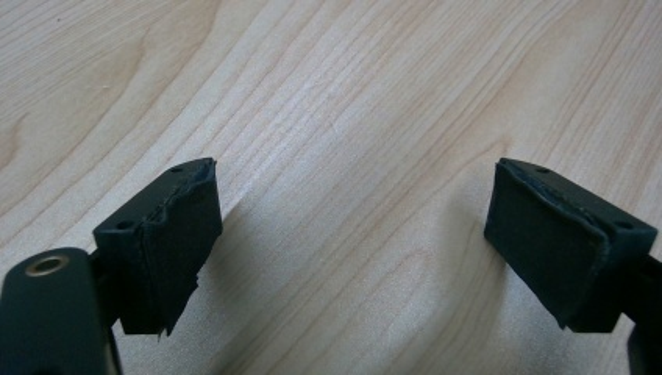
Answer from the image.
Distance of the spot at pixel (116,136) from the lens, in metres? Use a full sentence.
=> The camera sees the spot at pixel (116,136) at a depth of 0.114 metres.
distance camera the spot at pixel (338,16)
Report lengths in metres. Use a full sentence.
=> The camera is separated from the spot at pixel (338,16) by 0.138 metres.
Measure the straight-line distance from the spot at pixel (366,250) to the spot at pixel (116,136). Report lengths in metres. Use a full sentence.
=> The vector from the spot at pixel (366,250) to the spot at pixel (116,136) has a length of 0.092 metres.
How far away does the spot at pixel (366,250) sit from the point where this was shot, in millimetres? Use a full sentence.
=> From the lens, the spot at pixel (366,250) is about 99 millimetres away.
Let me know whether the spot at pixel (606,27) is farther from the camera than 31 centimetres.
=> no
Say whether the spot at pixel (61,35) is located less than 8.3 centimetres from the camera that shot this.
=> no
